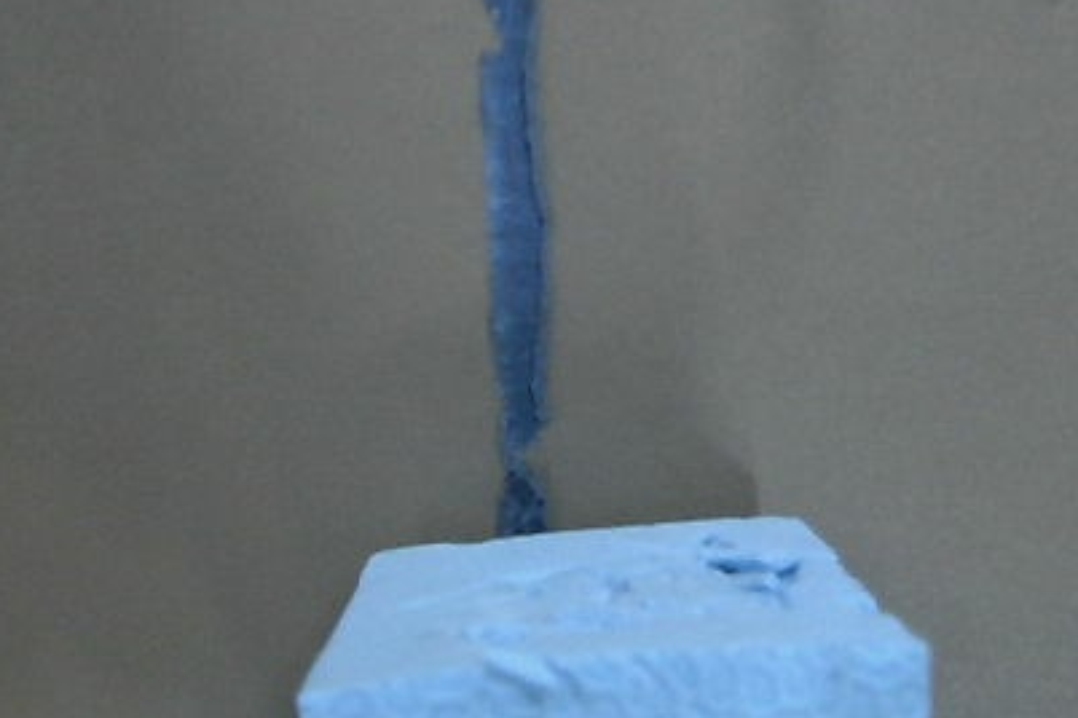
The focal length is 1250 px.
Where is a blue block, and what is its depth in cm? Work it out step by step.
Position in the image: (677, 695)
Edges: (301, 693), (929, 693)
Span in pixels = 929 − 301 = 628 px
Actual span ≈ 6.3 cm
Distance = focal length × actual span / span in pixels = 1250 × 6.3 / 628 = 12.5 cm
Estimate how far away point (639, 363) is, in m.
0.185
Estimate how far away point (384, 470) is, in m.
0.184
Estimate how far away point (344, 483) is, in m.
0.184
